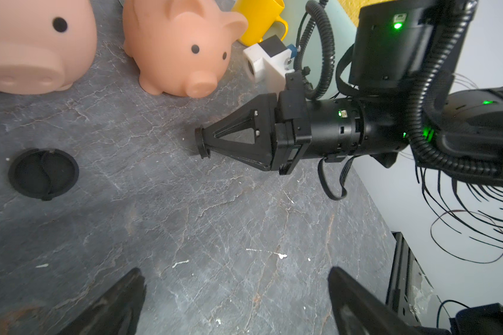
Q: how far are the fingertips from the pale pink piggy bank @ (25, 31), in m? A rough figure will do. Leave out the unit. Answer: 0.16
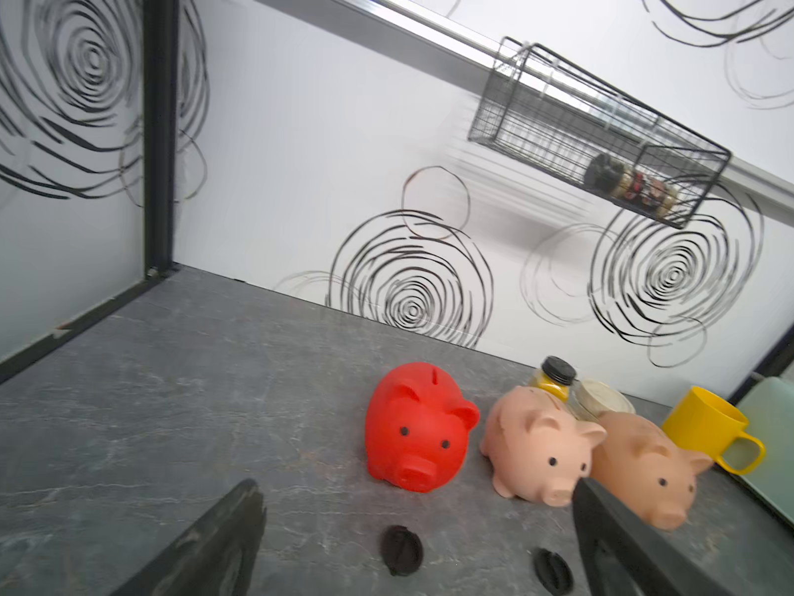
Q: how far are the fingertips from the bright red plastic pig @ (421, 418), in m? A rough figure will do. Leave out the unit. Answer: 0.20
